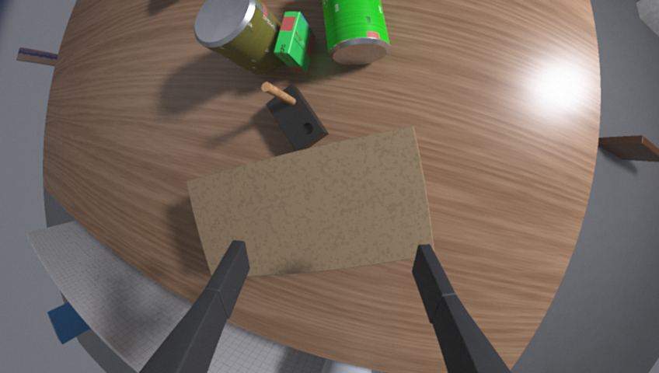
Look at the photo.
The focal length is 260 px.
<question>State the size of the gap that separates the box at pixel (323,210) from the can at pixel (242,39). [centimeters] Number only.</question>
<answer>12</answer>
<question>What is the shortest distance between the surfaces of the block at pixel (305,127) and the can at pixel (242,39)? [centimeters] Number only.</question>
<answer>4</answer>
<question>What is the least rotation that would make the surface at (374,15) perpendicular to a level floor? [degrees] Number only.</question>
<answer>48</answer>
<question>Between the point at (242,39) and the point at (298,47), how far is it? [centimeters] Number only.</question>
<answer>6</answer>
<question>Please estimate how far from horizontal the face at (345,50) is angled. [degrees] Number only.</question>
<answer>89</answer>
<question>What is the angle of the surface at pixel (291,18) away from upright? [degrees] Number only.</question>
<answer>90</answer>
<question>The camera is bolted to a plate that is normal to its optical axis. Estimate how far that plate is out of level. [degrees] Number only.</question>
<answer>14</answer>
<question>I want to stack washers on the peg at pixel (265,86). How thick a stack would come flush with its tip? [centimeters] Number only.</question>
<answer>7</answer>
